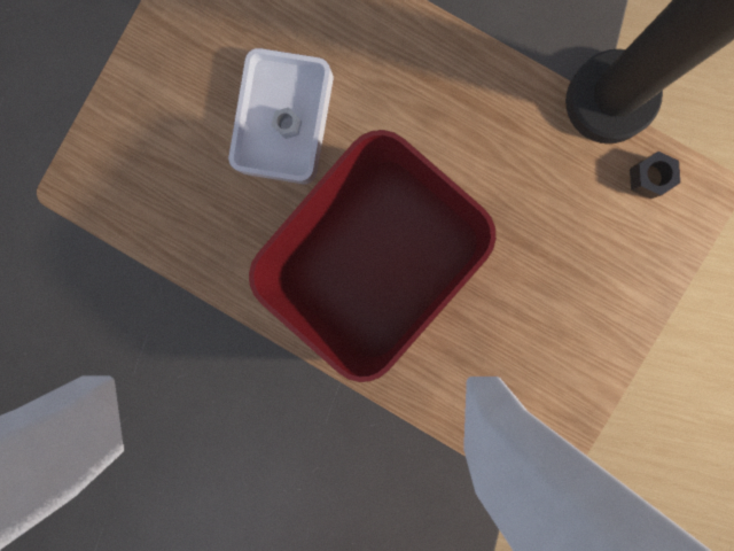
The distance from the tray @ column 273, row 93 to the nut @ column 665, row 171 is 0.415 metres.
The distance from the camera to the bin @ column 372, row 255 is 0.447 metres.
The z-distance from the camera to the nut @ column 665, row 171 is 0.402 metres.
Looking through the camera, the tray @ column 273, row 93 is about 0.459 metres away.
